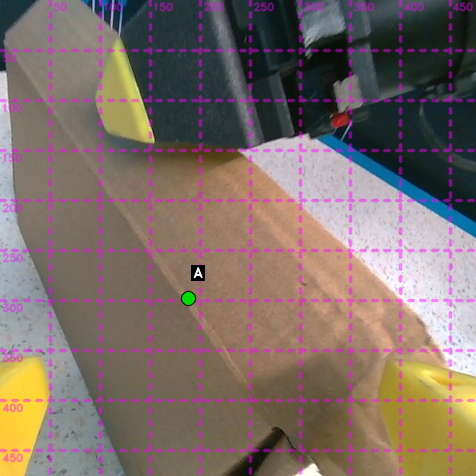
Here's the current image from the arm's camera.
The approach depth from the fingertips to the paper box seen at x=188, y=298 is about 3.6 cm.
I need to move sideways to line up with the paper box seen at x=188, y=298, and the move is 0.8 cm to the left.
